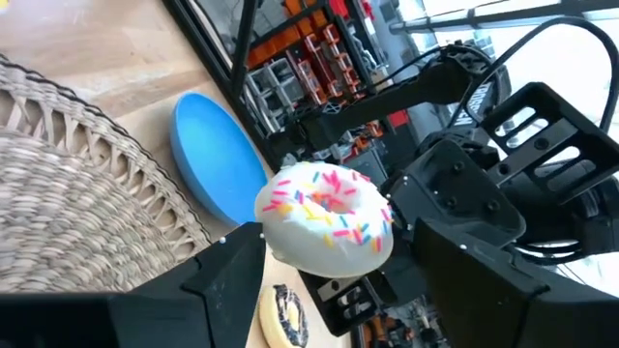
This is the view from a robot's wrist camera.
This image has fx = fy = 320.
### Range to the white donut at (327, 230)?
around 10.1 cm

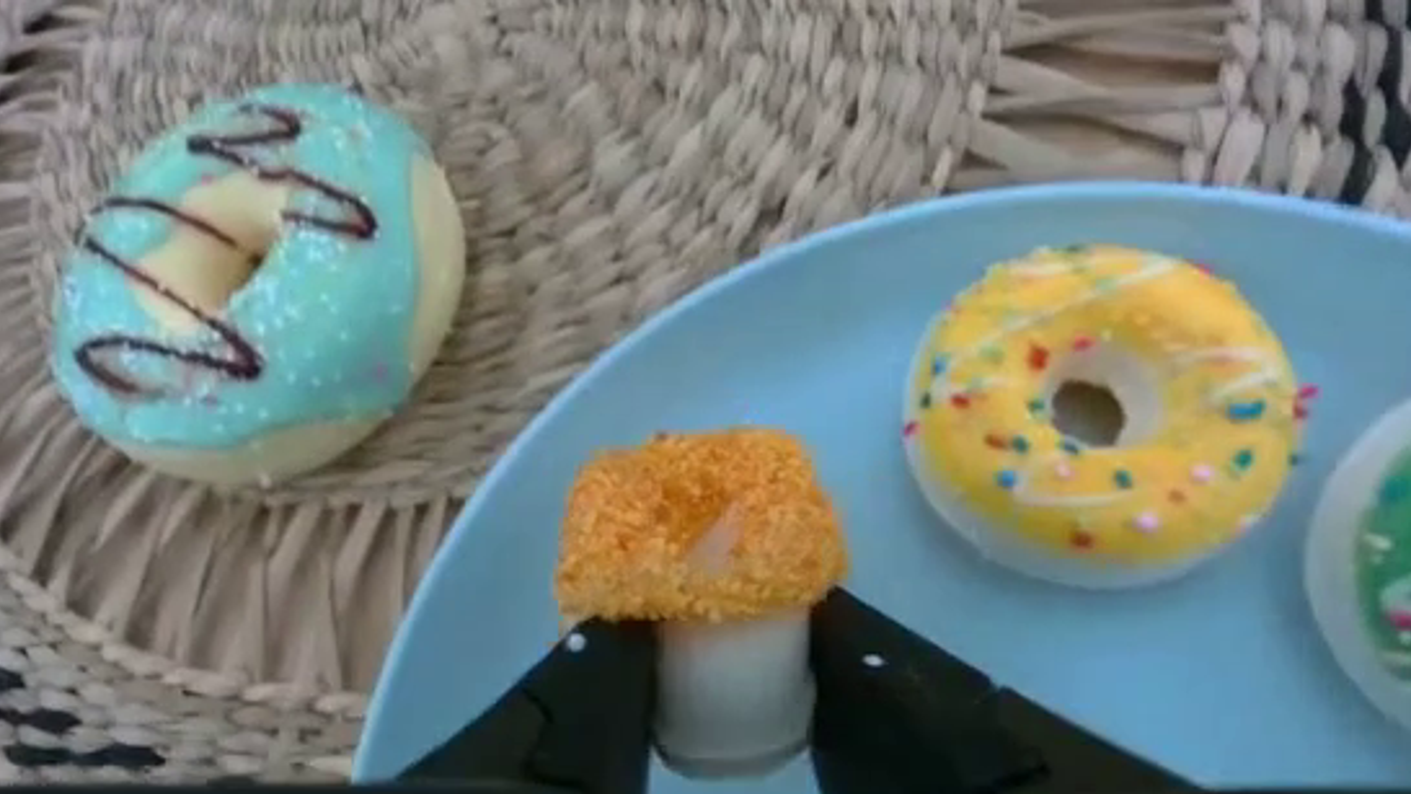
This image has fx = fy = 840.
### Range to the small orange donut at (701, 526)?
around 10.0 cm

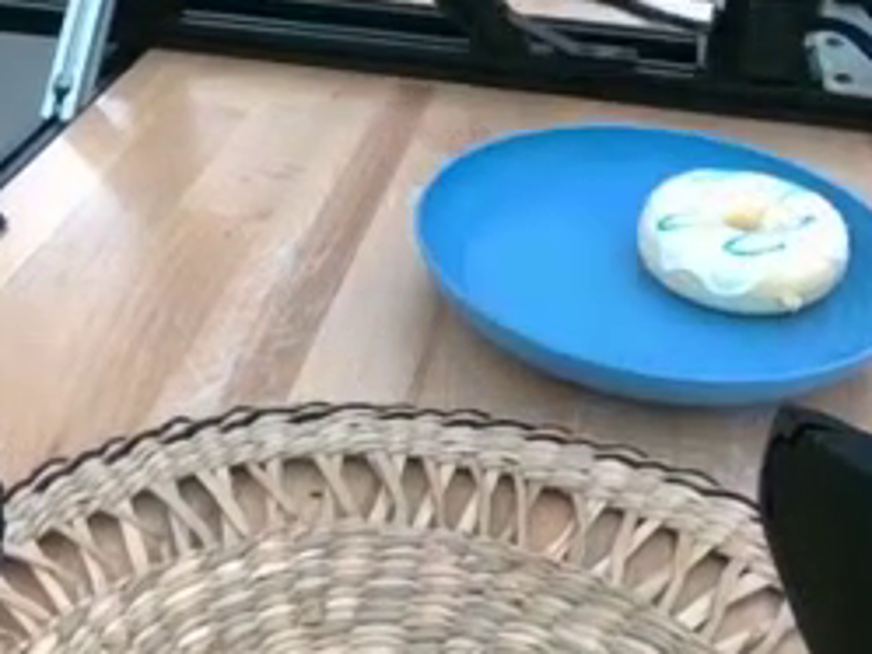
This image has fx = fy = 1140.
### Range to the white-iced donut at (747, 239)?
around 43.9 cm

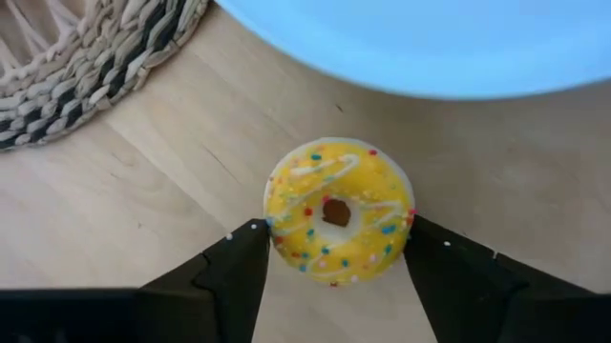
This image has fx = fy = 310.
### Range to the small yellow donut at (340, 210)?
around 9.5 cm

